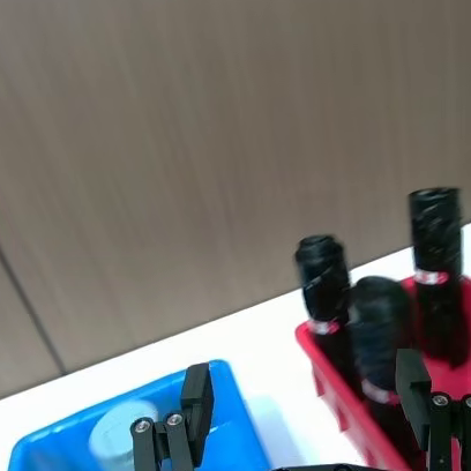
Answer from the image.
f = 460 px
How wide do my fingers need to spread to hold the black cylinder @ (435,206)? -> 0.041 m.
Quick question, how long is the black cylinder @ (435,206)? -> 0.161 m.
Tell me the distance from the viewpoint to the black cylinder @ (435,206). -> 0.387 m.
